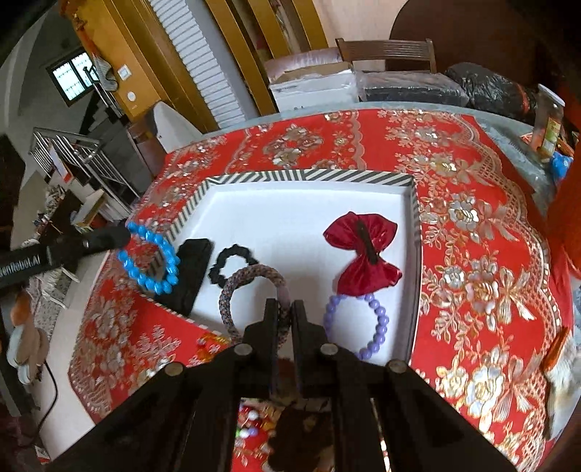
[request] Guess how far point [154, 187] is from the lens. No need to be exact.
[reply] 0.54 meters
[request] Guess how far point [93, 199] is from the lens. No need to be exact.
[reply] 1.88 meters
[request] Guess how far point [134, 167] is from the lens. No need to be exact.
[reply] 2.13 meters
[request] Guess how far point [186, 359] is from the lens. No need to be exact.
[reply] 0.22 meters
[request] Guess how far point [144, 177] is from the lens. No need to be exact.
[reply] 2.11 meters
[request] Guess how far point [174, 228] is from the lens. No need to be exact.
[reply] 0.32 meters
